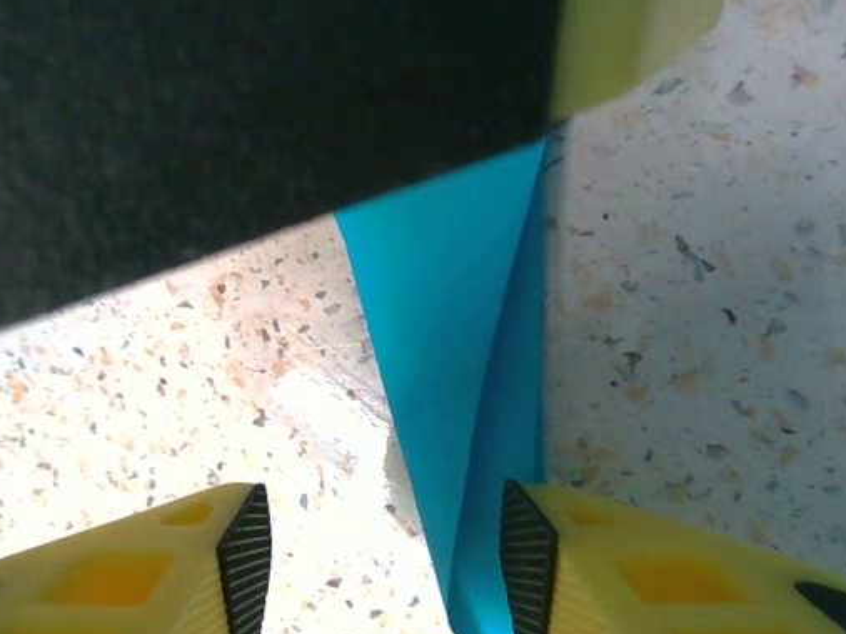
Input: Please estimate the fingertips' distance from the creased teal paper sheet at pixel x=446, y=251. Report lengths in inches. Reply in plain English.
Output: Around 1.6 in to the creased teal paper sheet.
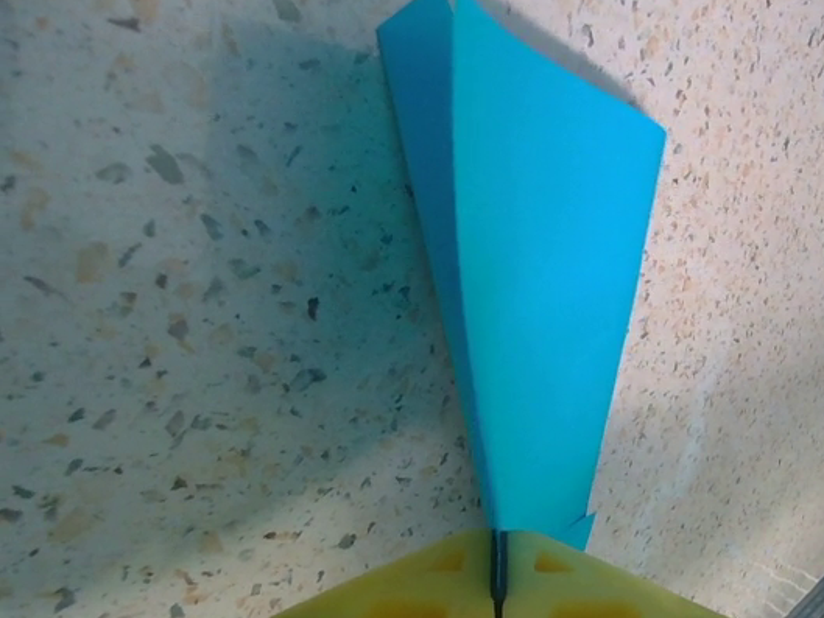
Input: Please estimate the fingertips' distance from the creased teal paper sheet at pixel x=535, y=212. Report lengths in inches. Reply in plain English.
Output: Around 2.5 in to the creased teal paper sheet at pixel x=535, y=212.
